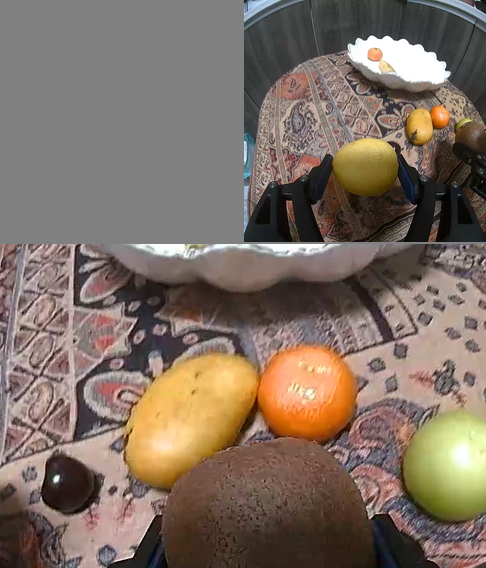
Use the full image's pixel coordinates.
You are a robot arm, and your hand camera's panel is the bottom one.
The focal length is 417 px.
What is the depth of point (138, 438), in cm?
16.9
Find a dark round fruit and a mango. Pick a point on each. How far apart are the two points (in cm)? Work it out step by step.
Dark round fruit: at (68, 484), depth ≈ 17.4 cm
Mango: at (189, 416), depth ≈ 17.3 cm
Difference across the image ≈ 6.7 cm
Depth difference = 17.4 − 17.3 = 0.1 cm
Total distance = √(difference across the image² + depth difference²) = √(6.7² + 0.1²) = 6.7 cm
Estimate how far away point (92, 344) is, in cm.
24.0
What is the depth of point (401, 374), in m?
0.219
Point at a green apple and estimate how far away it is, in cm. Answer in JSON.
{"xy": [457, 466], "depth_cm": 15.1}
